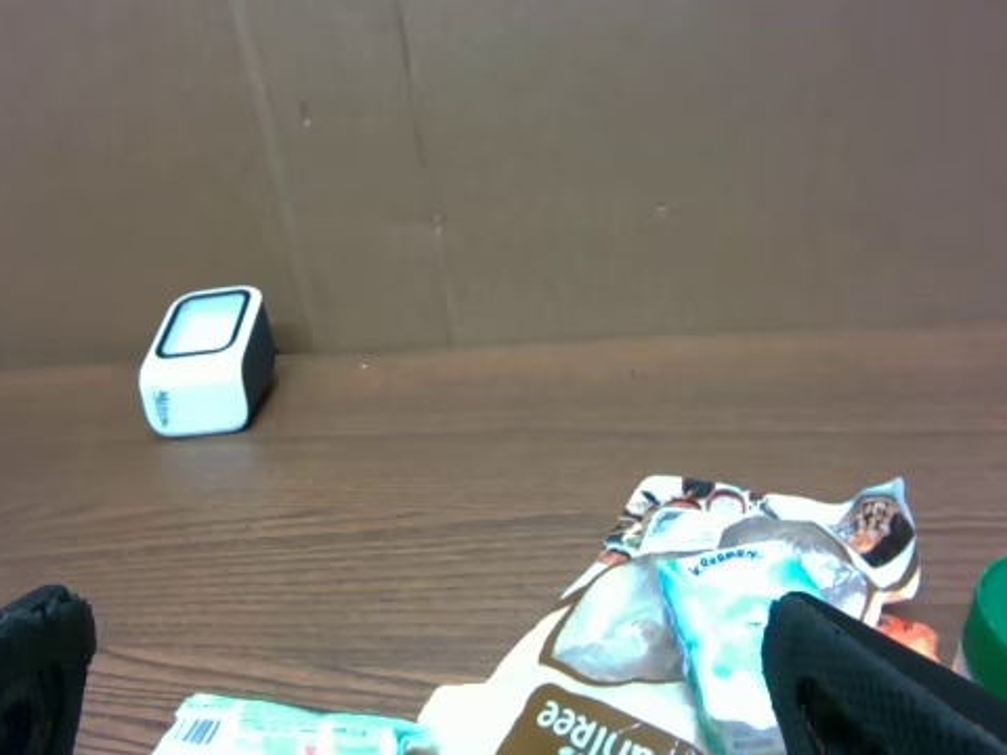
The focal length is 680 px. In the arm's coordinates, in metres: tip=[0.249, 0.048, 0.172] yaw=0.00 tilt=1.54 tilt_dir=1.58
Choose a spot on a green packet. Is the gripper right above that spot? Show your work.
Green packet: at (225, 724)
Spot straight below the gripper: below the image
Error right in the image ≈ -0.114 m
Error up in the image ≈ 0.113 m
Image right, in the arm's axes = (cos(yaw), sin(yaw)) = (cos(0.00), sin(0.00)) = (1.000, 0.000)
Image up, in the arm's axes = (-sin(yaw), cos(yaw)) = (0.000, 1.000)
Move = error right * image right + error up * image up = -0.114 * (1.000, 0.000) + 0.113 * (0.000, 1.000) = (-0.114, 0.113) m
Goal = tip + move = (0.249, 0.048) + (-0.114, 0.113) = (0.135, 0.161) m
Distance to move = sqrt((-0.114)^2 + 0.113^2) = 0.161 m
Lined up (within 0.02 m)? 0.161 >= 0.02, so no
